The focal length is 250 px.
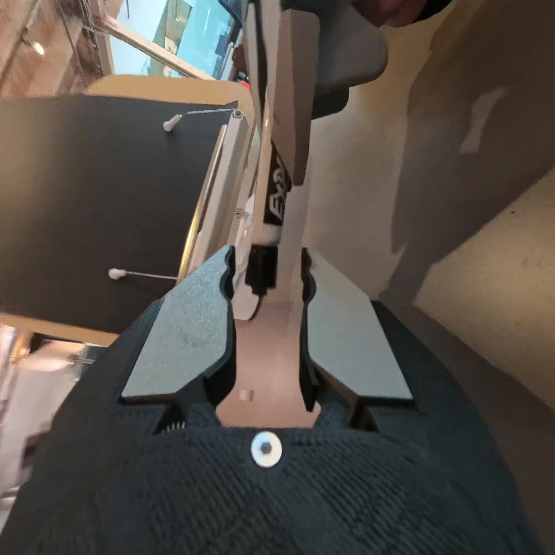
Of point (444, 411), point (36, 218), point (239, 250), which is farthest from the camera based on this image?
point (239, 250)

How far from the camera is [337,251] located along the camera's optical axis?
0.208 m

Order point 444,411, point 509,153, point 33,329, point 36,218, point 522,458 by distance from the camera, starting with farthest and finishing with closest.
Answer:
point 36,218
point 33,329
point 509,153
point 522,458
point 444,411

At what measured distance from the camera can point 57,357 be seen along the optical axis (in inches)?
181.66

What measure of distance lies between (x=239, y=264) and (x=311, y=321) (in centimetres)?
32.6

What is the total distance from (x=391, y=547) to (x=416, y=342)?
0.167ft

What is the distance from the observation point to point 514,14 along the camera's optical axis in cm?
13.0

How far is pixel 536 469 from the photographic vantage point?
86 mm

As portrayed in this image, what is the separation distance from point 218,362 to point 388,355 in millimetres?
48

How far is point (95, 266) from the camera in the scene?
0.843 feet

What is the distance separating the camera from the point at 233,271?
0.403 feet

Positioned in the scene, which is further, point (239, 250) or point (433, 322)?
point (239, 250)

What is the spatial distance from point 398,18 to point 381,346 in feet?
0.611

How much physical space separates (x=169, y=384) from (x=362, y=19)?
0.167 metres

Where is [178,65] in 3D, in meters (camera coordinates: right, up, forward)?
(-1.912, 4.062, 4.709)

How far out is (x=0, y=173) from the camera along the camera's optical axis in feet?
1.014

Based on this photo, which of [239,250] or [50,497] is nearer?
[50,497]

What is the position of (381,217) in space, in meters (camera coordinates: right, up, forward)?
(0.070, 0.041, 0.175)

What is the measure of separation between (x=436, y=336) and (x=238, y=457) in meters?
0.112

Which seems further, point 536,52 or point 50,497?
point 536,52

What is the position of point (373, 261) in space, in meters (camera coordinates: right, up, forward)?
(0.063, 0.011, 0.170)

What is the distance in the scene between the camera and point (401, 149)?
175mm

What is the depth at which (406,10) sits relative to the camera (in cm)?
14.2
